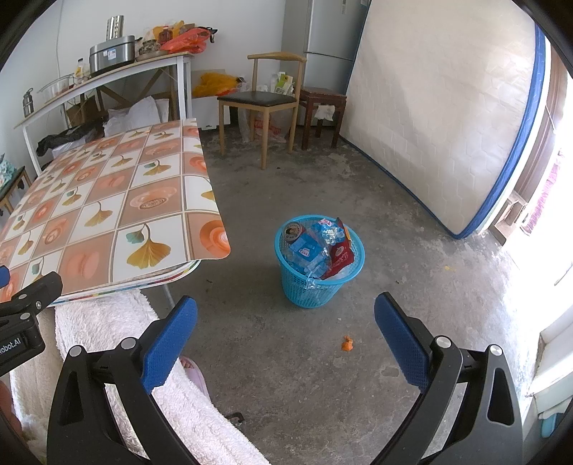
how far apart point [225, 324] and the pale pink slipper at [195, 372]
approx 188 mm

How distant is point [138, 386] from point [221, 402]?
approx 591 mm

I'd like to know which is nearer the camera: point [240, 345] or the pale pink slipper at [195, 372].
The pale pink slipper at [195, 372], by the look of it.

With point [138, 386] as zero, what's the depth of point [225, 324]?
That's about 582 mm.

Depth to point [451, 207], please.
Close to 991 mm.

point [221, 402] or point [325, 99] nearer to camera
Point [221, 402] sits closer.

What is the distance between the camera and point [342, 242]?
Looks like 587 mm.

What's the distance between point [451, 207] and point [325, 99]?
Roughly 1055 mm in a straight line.

